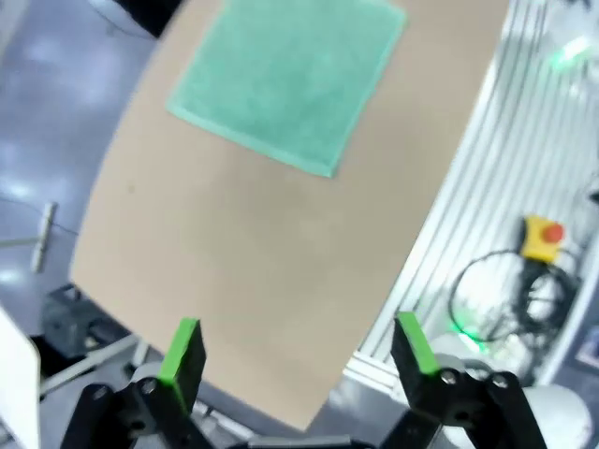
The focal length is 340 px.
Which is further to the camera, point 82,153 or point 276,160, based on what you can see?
point 82,153

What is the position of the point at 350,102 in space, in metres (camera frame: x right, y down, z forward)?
(0.084, -0.206, 0.512)

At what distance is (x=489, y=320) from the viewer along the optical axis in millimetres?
604

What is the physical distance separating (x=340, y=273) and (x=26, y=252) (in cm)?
234.8

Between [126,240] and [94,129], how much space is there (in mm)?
1472

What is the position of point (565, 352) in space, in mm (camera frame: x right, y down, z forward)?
(552, 249, 511)

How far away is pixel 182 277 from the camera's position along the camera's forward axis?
580mm

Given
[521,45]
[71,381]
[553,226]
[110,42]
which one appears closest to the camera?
[553,226]

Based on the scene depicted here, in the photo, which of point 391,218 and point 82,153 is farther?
point 82,153

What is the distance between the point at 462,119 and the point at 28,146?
255.9cm

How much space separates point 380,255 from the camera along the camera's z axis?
511mm

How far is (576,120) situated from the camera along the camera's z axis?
548mm

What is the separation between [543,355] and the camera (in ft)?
1.827

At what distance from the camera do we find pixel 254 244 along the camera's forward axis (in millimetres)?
551

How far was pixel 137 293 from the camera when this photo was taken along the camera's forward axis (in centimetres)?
60.3

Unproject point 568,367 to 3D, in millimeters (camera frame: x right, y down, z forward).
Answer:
(571, 287, 510)

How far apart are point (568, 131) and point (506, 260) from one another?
33.2 cm

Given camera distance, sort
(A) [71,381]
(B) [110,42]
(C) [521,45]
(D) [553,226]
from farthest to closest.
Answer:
(A) [71,381] > (B) [110,42] > (C) [521,45] > (D) [553,226]

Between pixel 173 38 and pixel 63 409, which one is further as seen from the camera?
pixel 63 409

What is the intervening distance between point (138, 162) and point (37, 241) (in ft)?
5.727

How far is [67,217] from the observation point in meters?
1.719

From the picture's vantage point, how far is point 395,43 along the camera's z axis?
49.4cm

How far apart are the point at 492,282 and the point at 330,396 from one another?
111.5cm
